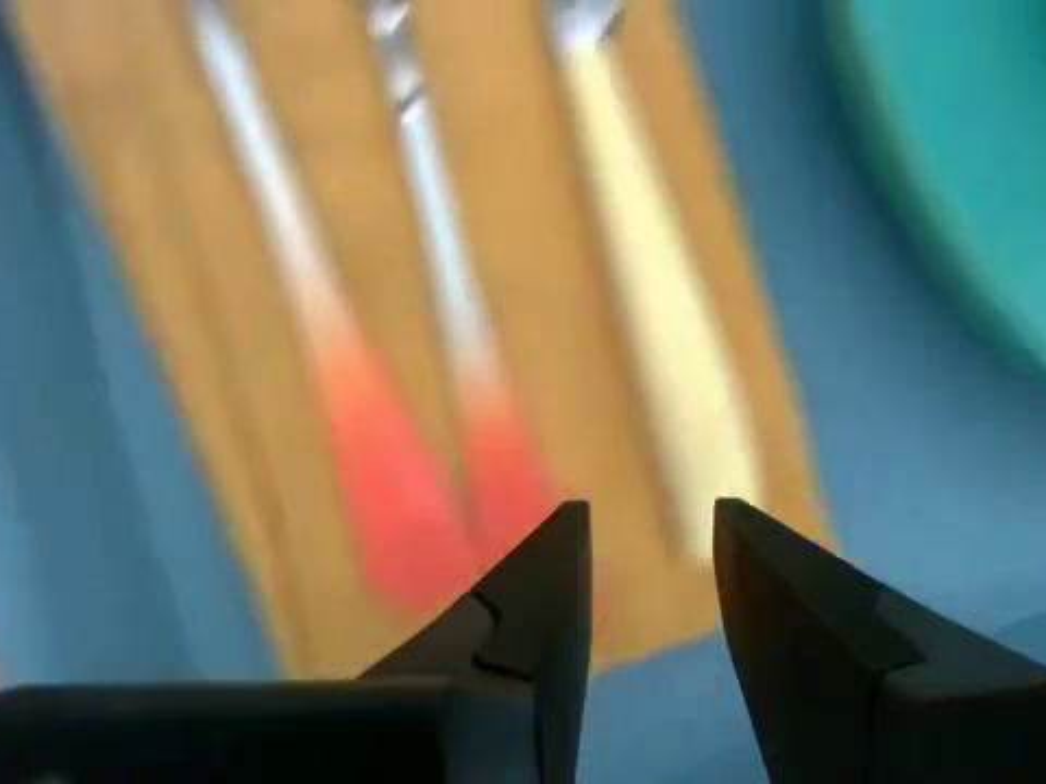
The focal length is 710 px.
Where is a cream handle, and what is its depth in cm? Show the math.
Location: (698, 414)
Opposite edges: (622, 304), (700, 285)
Span in the image = sqrt((700 - 622)^2 + (304 - 285)^2) = 80 px
Physical span: about 1.8 cm
Distance from the camera = focal length * physical span / span in the image = 710 * 1.8 / 80 = 16.0 cm
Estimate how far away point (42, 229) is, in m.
0.130
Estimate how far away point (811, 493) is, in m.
0.164
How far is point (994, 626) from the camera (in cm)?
17.9
